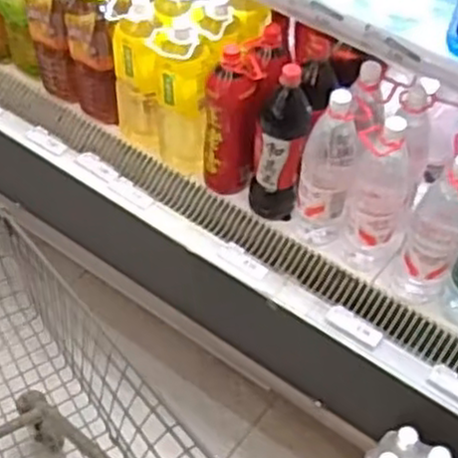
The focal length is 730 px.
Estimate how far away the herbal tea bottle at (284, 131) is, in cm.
131.2
